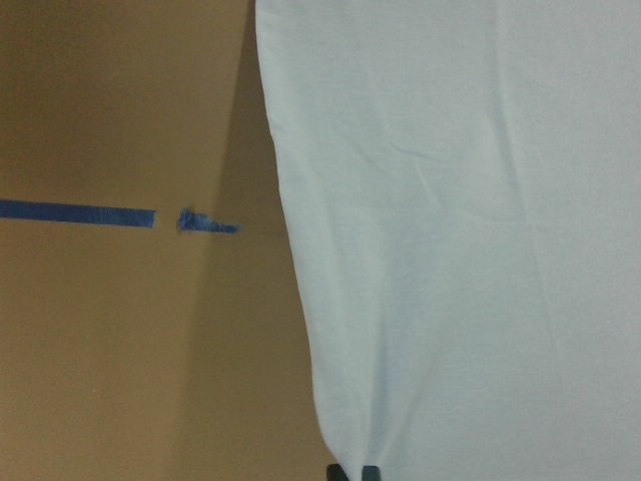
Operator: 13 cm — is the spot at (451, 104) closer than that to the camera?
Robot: no
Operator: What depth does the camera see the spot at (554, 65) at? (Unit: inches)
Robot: 10.9 in
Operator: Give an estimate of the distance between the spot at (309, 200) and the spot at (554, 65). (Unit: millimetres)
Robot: 168 mm
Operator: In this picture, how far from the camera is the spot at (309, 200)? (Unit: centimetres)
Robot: 26.0 cm
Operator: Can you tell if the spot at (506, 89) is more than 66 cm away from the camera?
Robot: no
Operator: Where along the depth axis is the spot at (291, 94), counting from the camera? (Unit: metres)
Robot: 0.262 m
